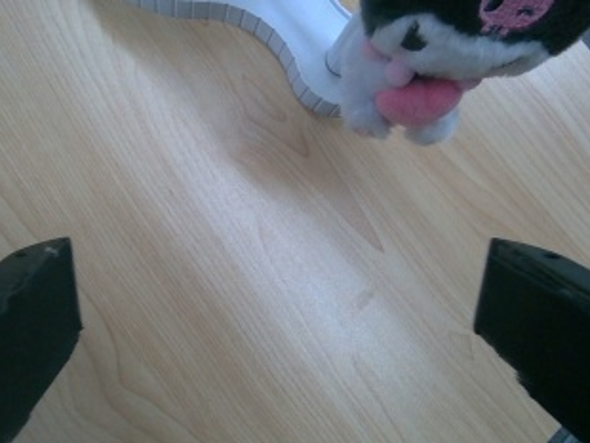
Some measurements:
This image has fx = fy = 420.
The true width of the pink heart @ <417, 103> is 1.6 centimeters.
